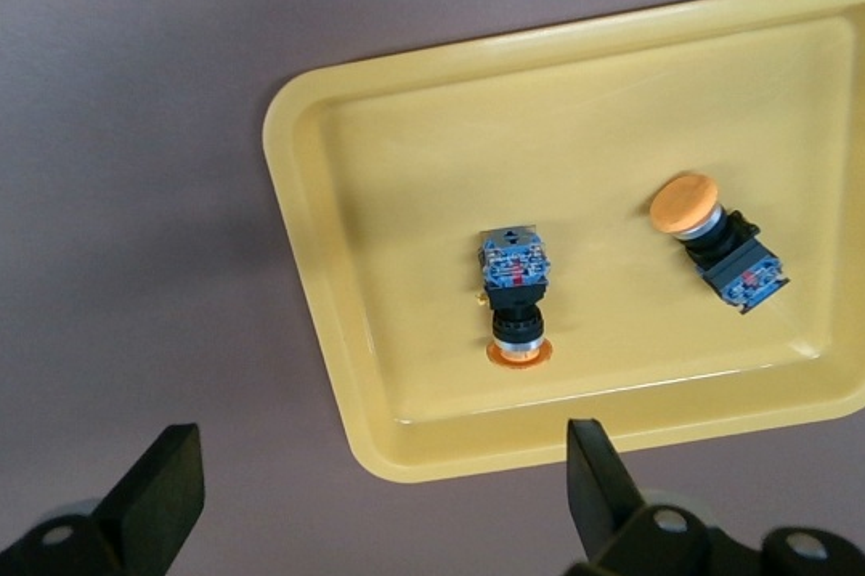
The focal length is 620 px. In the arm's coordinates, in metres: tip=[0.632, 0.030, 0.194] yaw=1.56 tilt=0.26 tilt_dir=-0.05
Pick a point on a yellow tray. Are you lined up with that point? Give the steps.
Yellow tray: pixel (310, 235)
Where the gripper would land: (405, 184)
Offset right in the picture ~ -0.050 m
Offset up in the picture ~ -0.020 m
Picture right, in the arm's axes = (cos(yaw), sin(yaw)) = (cos(1.56), sin(1.56)) = (0.011, 1.000)
Picture up, in the arm's axes = (-sin(yaw), cos(yaw)) = (-1.000, 0.011)
Move = offset right * picture right + offset up * picture up = -0.050 * (0.011, 1.000) + (-0.020) * (-1.000, 0.011) = (0.019, -0.050) m
New position = tip + move = (0.632, 0.030) + (0.019, -0.050) = (0.651, -0.020) m
Length of the move = sqrt(0.019**2 + (-0.050)**2) = 0.053 m
Lined up (within 0.02 m)? 0.053 >= 0.02, so no
